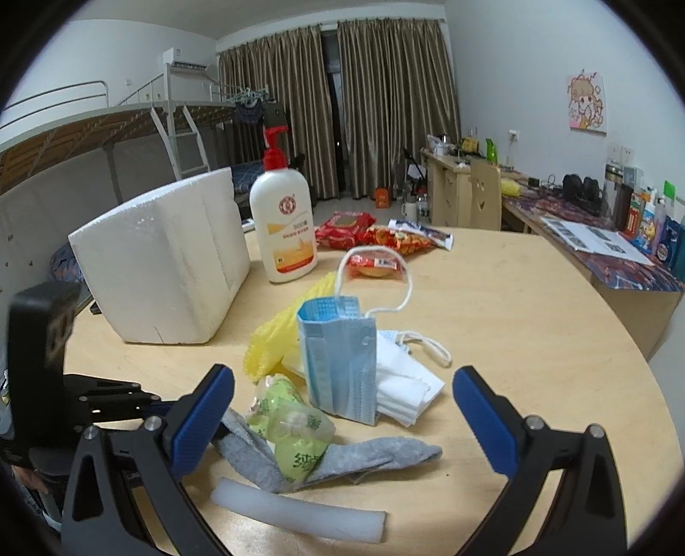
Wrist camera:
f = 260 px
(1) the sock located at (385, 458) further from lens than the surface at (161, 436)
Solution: Yes.
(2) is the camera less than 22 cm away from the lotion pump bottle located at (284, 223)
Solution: No.
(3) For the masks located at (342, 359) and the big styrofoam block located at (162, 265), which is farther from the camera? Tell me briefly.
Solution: The big styrofoam block is further.
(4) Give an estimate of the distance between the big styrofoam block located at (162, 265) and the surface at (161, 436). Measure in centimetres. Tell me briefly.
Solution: 19 cm or so.
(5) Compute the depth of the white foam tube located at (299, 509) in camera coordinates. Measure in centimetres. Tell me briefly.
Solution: The camera is 11 cm from the white foam tube located at (299, 509).
